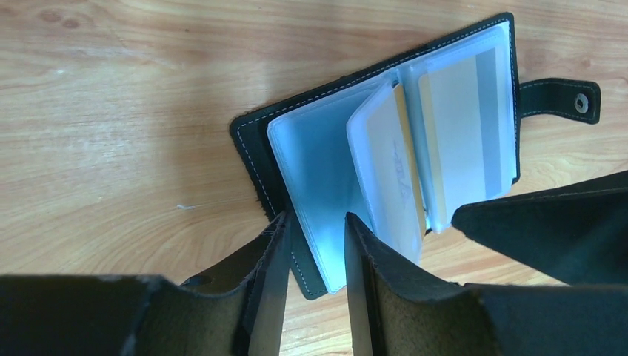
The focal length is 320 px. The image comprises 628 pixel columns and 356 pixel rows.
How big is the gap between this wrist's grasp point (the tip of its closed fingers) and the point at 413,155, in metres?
0.059

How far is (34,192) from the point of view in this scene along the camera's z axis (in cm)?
11.4

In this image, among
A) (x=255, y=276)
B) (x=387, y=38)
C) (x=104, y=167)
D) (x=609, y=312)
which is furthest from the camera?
(x=387, y=38)

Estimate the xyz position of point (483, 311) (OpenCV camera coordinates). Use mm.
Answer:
(17, 13, 32)

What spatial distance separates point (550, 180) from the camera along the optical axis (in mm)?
228

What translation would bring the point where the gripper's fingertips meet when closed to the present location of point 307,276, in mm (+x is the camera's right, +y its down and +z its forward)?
(-5, 31, 15)

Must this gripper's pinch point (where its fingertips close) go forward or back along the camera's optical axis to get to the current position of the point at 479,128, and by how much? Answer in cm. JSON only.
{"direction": "forward", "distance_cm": 2.2}

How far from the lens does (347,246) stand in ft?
0.425

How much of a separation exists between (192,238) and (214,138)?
46 millimetres

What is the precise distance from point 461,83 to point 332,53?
0.068 metres

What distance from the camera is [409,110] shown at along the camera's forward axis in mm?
154

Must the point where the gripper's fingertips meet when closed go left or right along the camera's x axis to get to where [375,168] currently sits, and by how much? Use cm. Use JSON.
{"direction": "right", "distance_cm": 2.3}

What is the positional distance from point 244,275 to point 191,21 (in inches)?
3.73

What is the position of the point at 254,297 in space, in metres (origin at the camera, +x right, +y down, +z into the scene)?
(-0.014, 0.024, 0.066)

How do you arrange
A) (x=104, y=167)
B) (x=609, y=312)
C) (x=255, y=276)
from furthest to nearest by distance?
(x=104, y=167)
(x=255, y=276)
(x=609, y=312)

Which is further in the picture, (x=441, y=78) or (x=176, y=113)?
(x=441, y=78)

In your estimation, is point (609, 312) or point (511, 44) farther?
point (511, 44)

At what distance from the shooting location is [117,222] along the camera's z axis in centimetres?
12.7

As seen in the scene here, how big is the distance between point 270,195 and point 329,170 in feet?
0.093

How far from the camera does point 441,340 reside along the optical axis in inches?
1.67

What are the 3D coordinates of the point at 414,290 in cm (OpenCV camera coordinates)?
(2.0, 2.3, 6.6)

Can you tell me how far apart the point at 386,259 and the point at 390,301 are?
0.111ft

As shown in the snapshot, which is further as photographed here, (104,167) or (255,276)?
(104,167)

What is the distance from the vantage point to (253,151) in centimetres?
13.6

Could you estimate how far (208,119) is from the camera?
12.9 centimetres

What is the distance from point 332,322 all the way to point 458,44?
0.164m

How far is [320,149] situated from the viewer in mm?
138
